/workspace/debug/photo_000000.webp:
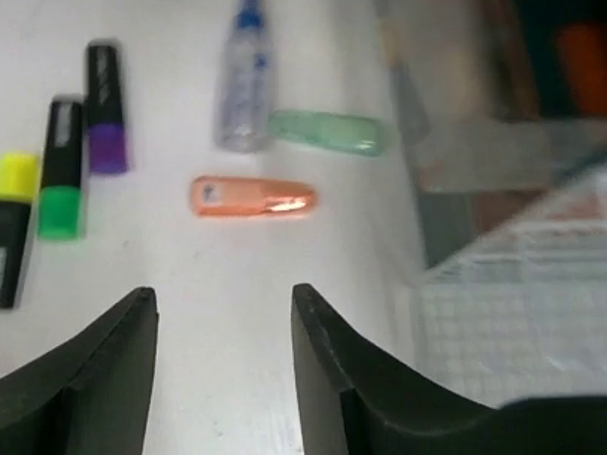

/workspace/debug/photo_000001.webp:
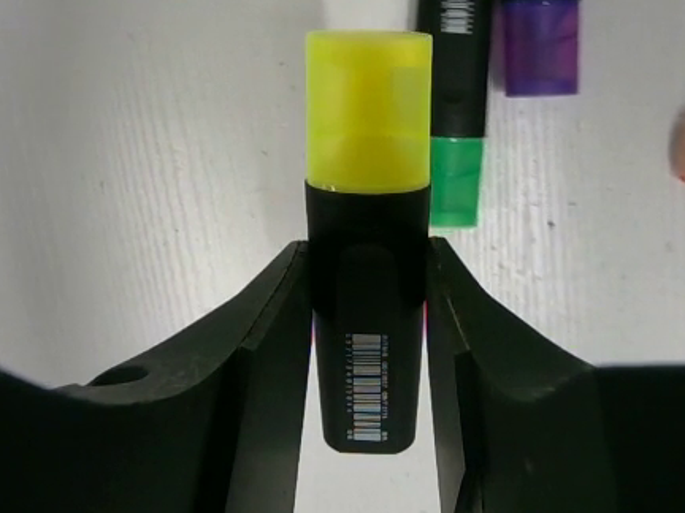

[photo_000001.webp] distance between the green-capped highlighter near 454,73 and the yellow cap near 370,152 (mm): 91
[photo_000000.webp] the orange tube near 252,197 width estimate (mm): 27
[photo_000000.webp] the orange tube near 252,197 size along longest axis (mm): 87
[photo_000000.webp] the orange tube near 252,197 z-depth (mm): 402
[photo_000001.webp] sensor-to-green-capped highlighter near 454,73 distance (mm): 210
